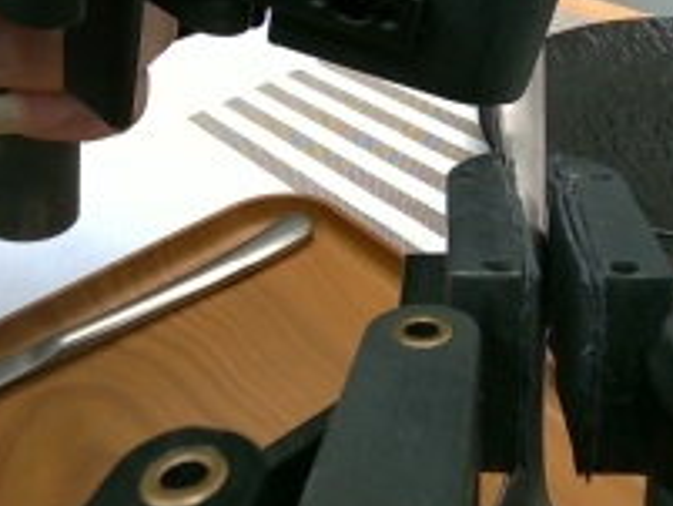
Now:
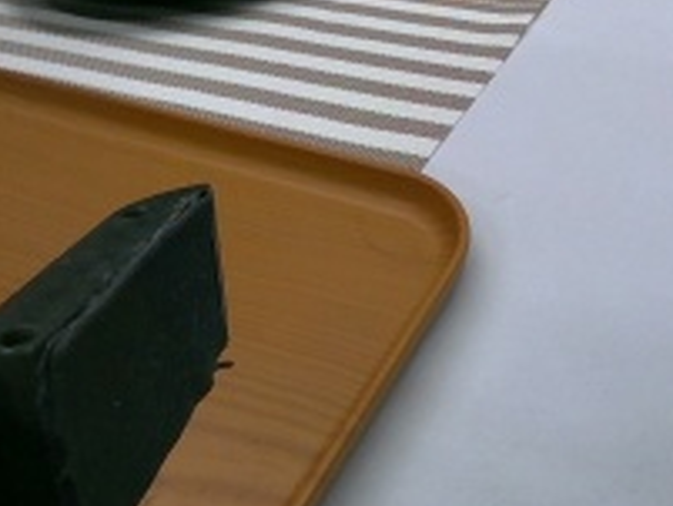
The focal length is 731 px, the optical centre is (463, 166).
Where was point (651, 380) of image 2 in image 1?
out of view
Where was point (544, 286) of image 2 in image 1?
out of view
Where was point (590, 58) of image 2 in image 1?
out of view
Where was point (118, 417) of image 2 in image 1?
on the gripper
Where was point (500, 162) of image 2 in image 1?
out of view
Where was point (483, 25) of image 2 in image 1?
out of view
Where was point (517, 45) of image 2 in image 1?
out of view
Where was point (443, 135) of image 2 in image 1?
out of view
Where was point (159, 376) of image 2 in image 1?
on the gripper
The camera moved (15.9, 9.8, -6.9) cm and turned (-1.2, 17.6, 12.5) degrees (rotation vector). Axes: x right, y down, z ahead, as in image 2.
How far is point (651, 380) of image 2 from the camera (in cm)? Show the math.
In image 1: out of view, so can't triangulate
Depth by eye: about 18.7 cm
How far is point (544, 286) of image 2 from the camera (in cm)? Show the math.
In image 1: out of view, so can't triangulate
Depth by eye: about 21.5 cm
